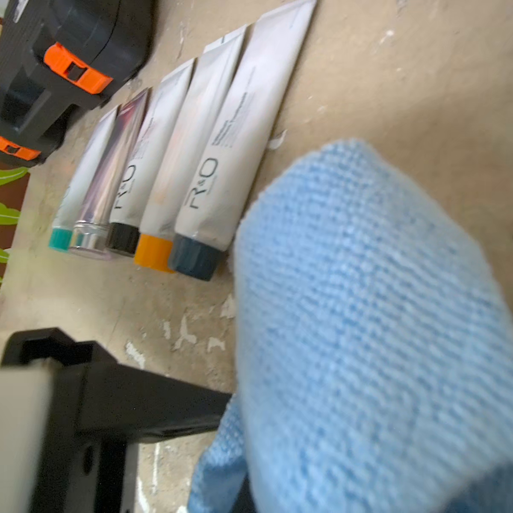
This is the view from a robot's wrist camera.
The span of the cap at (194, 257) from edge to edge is 2.6 centimeters.
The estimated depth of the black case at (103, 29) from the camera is 26.0 centimeters.
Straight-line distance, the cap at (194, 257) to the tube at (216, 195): 3.4 centimeters.
